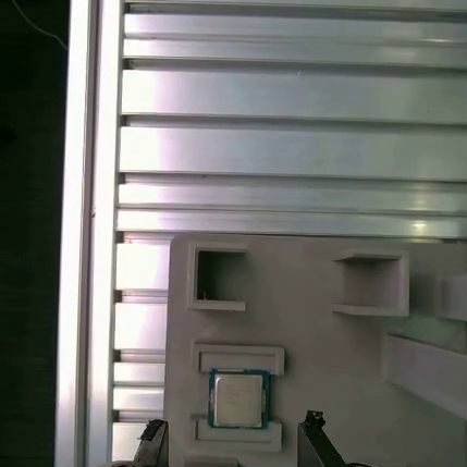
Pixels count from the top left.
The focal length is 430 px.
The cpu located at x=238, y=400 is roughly 3.8 centimeters across.
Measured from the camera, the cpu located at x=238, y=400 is 26.7 centimeters away.
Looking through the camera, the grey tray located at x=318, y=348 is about 28.3 centimeters away.
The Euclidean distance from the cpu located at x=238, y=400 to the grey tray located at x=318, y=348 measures 6.2 centimeters.
